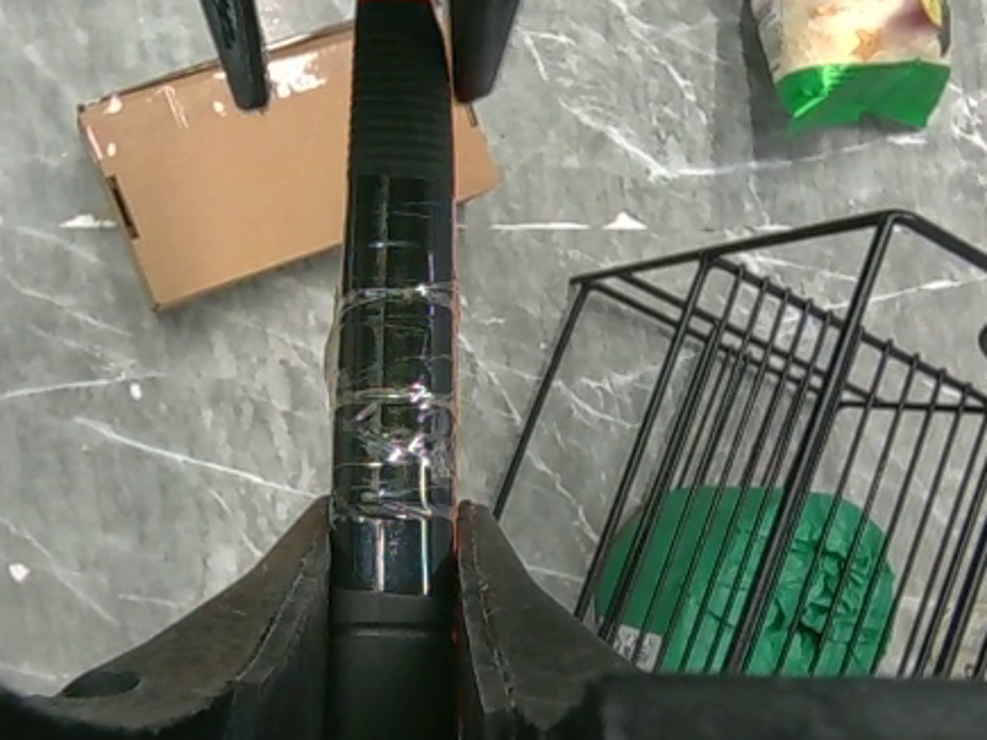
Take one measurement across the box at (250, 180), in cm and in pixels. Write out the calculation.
Real span ≈ 9.8 cm
Endpoints: (211, 64), (279, 266)
Span in pixels = √((279 − 211)² + (266 − 64)²) = 213 px
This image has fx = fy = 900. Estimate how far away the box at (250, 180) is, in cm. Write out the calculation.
Distance from the camera = focal length × real span / span in pixels = 900 × 9.8 / 213 = 41.4 cm
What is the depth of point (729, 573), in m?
0.419
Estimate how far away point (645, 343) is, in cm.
54.1
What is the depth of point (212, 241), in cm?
41.2
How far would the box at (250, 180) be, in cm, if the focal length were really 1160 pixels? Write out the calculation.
Distance from the camera = focal length × real span / span in pixels = 1160 × 9.8 / 213 = 53.4 cm
